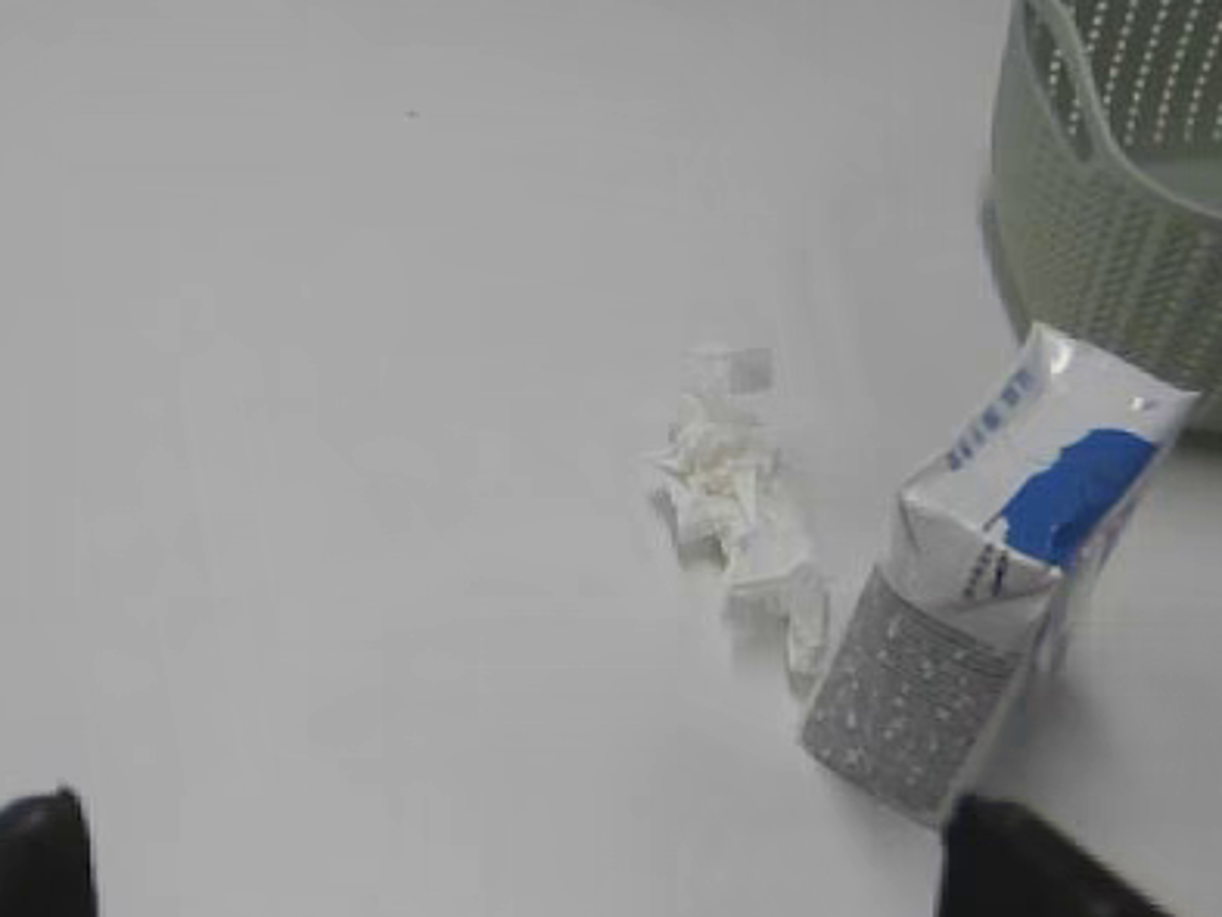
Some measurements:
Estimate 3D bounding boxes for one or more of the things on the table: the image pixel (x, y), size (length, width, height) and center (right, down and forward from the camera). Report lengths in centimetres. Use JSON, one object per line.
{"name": "silver and blue package", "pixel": [999, 545], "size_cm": [6.6, 4.0, 10.7], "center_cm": [8.6, 3.5, 36.0]}
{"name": "crumpled white tissue", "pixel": [719, 467], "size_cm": [8.4, 3.3, 4.4], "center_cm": [3.4, 1.6, 41.3]}

